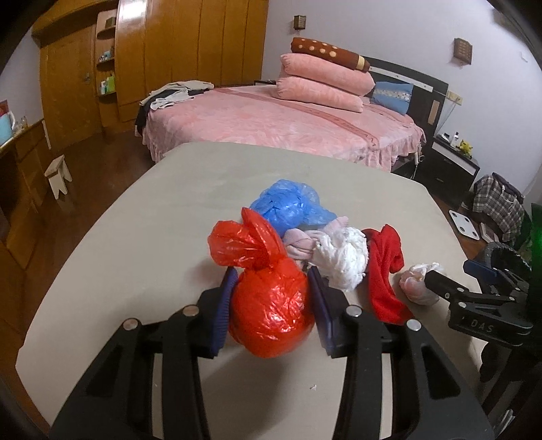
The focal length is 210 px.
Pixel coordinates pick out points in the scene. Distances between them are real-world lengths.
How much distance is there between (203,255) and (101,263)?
0.130 metres

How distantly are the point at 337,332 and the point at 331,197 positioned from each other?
260 mm

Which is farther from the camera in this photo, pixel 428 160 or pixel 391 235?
pixel 428 160

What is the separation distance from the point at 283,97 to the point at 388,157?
755 mm

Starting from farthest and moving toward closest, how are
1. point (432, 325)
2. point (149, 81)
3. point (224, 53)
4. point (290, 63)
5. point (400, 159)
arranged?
point (224, 53) → point (149, 81) → point (400, 159) → point (290, 63) → point (432, 325)

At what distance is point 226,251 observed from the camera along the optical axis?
0.113 meters

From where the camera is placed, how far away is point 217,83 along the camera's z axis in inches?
101.55

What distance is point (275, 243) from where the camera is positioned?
0.115 m

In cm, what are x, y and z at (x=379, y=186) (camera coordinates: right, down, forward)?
(20.3, -6.8, 35.5)

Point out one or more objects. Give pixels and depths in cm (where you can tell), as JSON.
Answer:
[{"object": "small stool", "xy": [59, 174]}, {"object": "beige table", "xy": [153, 237], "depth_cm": 21.6}, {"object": "knotted red plastic bag", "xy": [271, 312], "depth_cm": 8.7}]

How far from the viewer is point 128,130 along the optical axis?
2120 millimetres

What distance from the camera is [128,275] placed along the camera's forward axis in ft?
0.569

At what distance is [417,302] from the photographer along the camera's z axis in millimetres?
169

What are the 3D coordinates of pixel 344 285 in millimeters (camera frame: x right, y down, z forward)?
(60, 53, 163)

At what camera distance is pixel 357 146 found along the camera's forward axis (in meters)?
0.736

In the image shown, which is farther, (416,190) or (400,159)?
(400,159)

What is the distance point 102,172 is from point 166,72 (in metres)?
1.672

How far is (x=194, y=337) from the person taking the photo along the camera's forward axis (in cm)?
6.3
